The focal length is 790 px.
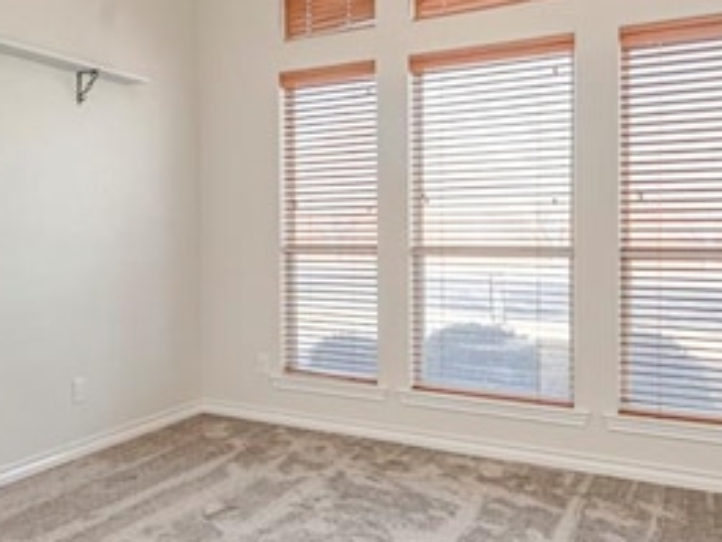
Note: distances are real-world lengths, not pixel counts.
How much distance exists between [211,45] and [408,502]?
294cm

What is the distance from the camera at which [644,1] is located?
3.96m

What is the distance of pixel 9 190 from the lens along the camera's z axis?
3485 mm

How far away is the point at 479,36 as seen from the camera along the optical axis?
168 inches

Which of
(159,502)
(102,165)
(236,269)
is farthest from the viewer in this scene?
(236,269)

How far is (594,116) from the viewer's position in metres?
4.09

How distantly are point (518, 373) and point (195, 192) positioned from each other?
215 centimetres

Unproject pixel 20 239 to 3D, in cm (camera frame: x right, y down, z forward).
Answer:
(-163, -15, 356)

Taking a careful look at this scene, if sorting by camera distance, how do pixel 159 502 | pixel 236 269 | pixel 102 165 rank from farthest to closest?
pixel 236 269 > pixel 102 165 > pixel 159 502

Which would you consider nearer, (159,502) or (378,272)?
(159,502)

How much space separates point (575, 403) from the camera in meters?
4.23

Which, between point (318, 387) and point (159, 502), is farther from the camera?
point (318, 387)

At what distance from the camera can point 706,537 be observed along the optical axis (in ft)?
11.3

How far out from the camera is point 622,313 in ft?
13.6

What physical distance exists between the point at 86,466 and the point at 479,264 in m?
2.28

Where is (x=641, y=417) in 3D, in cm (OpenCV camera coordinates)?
(124, 67, 413)

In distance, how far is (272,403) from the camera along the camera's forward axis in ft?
16.0

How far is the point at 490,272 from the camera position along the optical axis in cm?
441

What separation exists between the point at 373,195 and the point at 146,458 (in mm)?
1901

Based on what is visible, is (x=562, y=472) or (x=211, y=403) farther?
(x=211, y=403)

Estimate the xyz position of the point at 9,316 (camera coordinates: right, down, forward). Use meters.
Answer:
(-1.65, 0.22, 3.51)

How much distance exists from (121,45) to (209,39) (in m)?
0.79

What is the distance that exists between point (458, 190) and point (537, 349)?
2.96 ft
